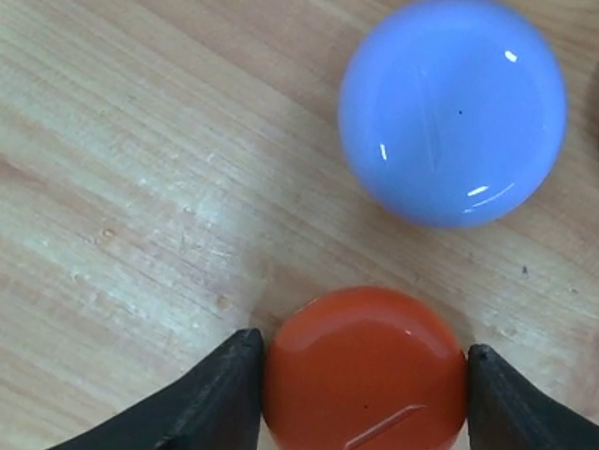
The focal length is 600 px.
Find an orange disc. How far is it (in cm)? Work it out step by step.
Pixel: (367, 370)
Edges: (264, 389), (465, 389)
Size in pixels = 465 - 264 = 201 px
Physical size: about 4.6 cm
Depth = focal length * physical size / size in pixels = 600 * 4.6 / 201 = 13.7 cm
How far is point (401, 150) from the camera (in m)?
0.126
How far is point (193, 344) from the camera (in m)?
0.152
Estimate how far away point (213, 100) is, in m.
0.141
